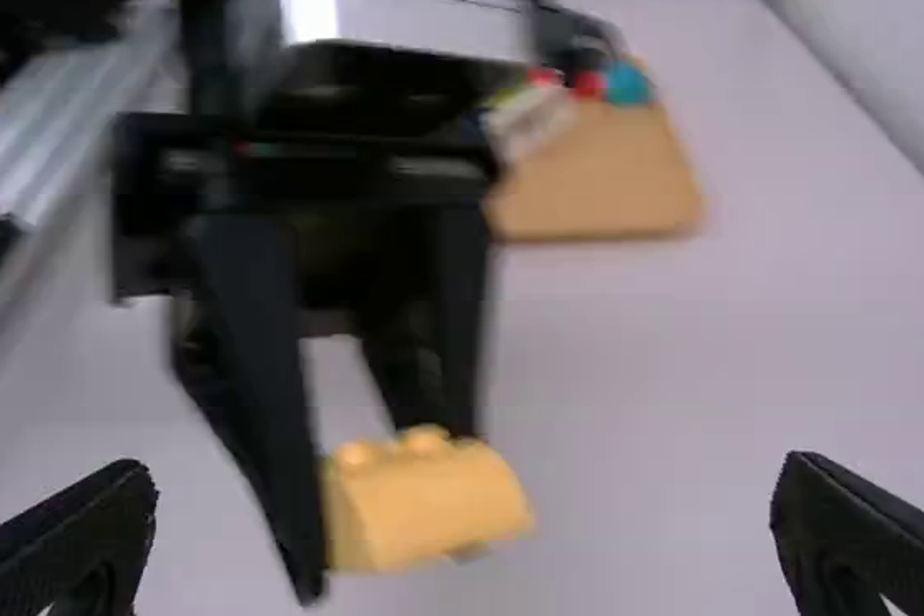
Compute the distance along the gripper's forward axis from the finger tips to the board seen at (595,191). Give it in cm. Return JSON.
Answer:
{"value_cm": 40.9}
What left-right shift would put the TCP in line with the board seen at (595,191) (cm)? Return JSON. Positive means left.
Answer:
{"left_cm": -10.0}
